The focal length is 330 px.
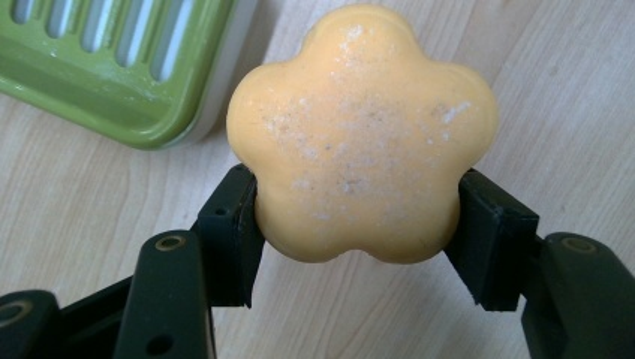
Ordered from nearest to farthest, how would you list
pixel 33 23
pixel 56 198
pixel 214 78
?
pixel 214 78, pixel 33 23, pixel 56 198

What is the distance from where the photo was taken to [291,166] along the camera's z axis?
6.6cm

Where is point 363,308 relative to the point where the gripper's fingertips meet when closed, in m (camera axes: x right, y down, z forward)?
(0.012, 0.061, 0.048)

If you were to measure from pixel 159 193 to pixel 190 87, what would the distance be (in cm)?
6.8

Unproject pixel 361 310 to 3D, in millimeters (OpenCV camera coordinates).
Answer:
(22, 64, 159)

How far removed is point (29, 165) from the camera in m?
0.163

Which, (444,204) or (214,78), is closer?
(444,204)

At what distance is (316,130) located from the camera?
64mm

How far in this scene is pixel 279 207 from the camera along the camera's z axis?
69 mm

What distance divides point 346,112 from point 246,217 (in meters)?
0.031

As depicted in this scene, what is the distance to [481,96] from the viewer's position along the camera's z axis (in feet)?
0.211

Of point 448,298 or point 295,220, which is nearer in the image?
point 295,220

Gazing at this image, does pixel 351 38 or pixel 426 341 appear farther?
pixel 426 341

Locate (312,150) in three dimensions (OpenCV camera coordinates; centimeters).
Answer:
(-0.1, -0.6, 6.5)

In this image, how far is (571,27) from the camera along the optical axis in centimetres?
13.4

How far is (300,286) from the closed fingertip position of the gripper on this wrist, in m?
0.072

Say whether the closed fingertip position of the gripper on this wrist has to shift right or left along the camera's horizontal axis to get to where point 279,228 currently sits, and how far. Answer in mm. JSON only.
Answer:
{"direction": "left", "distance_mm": 18}

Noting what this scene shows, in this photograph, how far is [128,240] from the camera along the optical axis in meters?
0.165

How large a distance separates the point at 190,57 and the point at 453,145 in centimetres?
9.3

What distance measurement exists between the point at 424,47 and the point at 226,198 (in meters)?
0.113

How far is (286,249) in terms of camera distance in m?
0.072

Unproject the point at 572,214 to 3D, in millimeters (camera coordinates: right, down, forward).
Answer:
(115, 16, 145)

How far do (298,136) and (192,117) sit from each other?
7.2 centimetres

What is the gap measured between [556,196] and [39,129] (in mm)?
247

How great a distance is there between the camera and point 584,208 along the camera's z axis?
5.67 inches

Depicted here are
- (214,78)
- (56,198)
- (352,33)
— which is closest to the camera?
(352,33)

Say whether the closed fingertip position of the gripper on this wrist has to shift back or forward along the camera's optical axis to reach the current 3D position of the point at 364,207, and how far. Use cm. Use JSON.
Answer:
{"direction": "back", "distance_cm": 4.4}
